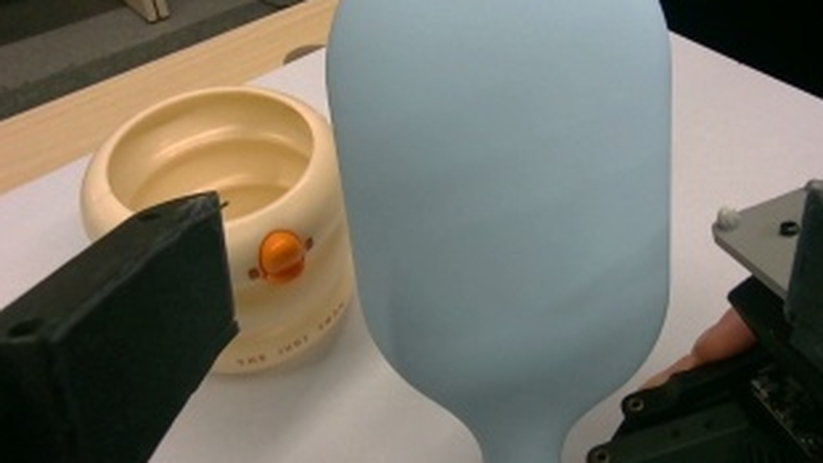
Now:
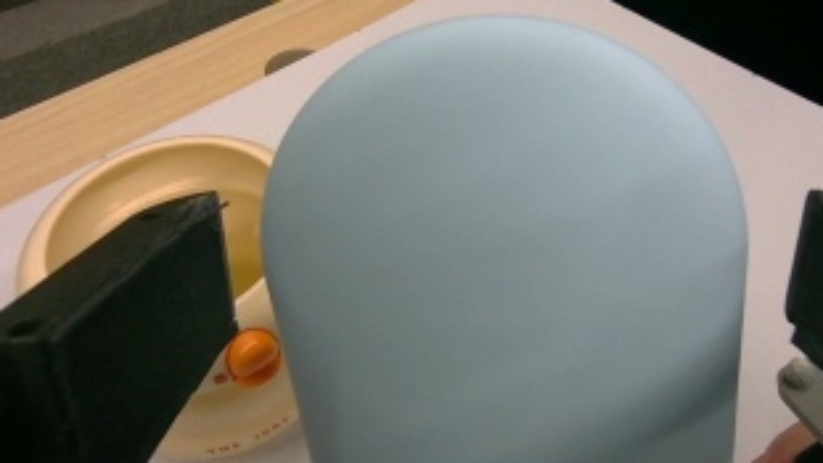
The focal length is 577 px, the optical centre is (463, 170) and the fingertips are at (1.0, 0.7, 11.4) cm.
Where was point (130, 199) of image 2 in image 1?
[173, 144]
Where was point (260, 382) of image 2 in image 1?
[289, 279]
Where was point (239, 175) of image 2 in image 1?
[269, 125]
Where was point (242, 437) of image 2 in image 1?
[270, 348]
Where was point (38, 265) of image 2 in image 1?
[103, 193]
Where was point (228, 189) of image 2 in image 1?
[258, 139]
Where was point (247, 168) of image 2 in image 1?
[277, 117]
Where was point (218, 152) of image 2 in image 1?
[251, 102]
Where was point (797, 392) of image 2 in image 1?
[726, 233]
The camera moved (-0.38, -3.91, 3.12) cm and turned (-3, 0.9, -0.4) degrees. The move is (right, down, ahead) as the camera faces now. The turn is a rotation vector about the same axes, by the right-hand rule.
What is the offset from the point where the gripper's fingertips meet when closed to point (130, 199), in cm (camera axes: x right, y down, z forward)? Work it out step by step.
In image 1: (173, 144)
Lens distortion: small
With the camera's turn undone = (173, 144) rotated by (3, -0.9, 0.4) degrees = (161, 111)
Shift in y = 111 - 199 = -88 px
Pixels from centre = 111 - 170 = -59 px
Depth = (focal length * move down - pixels from centre * move ahead) / shift = (577 * (-3.91) - (-59) * 3.12) / (-88) = (-2256.07 - (-184.08)) / (-88) = -2071.99 / (-88) = 23.5 cm
Right of the camera = (x - centre x) * depth / focal length = (130 - 463) * 23.5 / 577 = -13.6 cm
Down from the camera = (y - centre y) * depth / focal length = (199 - 170) * 23.5 / 577 = 1.2 cm
Offset = (right, down, depth) - fingertips = (-13.6, 1.2, 23.5) - (1.0, 0.7, 11.4) = (-14.6, 0.5, 12.1) cm
Between the fingers? no
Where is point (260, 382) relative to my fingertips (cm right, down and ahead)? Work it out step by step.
In image 1: (289, 279)
Lens distortion: small
With the camera's turn undone = (289, 279) rotated by (3, -0.9, 0.4) degrees = (280, 247)
Shift in y = 247 - 382 = -135 px
Pixels from centre = 247 - 170 = 77 px
Depth = (focal length * move down - pixels from centre * move ahead) / shift = (577 * (-3.91) - 77 * 3.12) / (-135) = (-2256.07 - 240.24) / (-135) = -2496.31 / (-135) = 18.5 cm
Right of the camera = (x - centre x) * depth / focal length = (260 - 463) * 18.5 / 577 = -6.5 cm
Down from the camera = (y - centre y) * depth / focal length = (382 - 170) * 18.5 / 577 = 6.8 cm
Offset = (right, down, depth) - fingertips = (-6.5, 6.8, 18.5) - (1.0, 0.7, 11.4) = (-7.5, 6.1, 7.1) cm
Between the fingers? no
